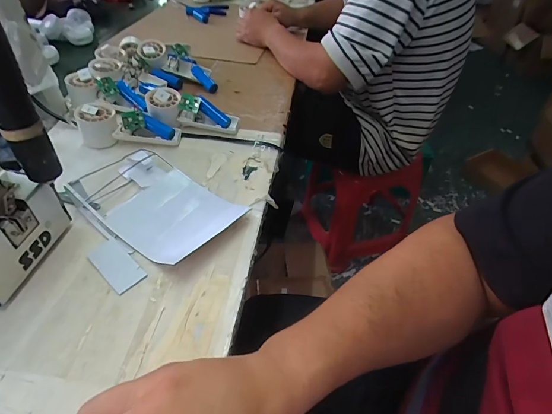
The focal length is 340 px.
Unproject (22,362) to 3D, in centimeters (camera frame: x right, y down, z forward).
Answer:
(-23.7, 14.6, 31.6)

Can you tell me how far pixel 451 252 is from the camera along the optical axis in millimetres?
294

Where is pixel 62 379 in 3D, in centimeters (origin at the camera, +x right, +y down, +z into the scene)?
(-19.5, 15.7, 30.8)

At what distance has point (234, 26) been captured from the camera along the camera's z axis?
0.956 meters

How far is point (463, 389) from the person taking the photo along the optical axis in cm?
27.3

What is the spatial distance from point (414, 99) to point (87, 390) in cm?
80.7

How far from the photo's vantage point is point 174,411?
18.7 cm

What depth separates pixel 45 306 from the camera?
14.09 inches

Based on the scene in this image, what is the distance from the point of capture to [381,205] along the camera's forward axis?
4.911ft

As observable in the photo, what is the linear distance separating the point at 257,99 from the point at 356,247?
671mm

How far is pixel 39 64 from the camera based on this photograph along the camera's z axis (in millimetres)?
552

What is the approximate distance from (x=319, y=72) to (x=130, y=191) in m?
0.459

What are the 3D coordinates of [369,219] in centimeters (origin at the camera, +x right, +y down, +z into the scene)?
(39.8, 5.4, 144.0)

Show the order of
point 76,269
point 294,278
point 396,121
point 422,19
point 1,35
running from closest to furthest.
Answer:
point 1,35
point 76,269
point 422,19
point 396,121
point 294,278

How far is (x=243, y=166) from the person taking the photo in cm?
53.2

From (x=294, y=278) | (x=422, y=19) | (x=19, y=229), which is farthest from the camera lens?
(x=294, y=278)

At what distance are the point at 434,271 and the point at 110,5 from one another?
1535mm

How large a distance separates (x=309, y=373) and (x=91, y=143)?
0.502 m

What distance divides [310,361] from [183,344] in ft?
0.503

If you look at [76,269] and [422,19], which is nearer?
[76,269]

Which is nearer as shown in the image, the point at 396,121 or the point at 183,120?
the point at 183,120

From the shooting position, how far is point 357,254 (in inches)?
47.42

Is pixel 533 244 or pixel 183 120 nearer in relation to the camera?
pixel 533 244
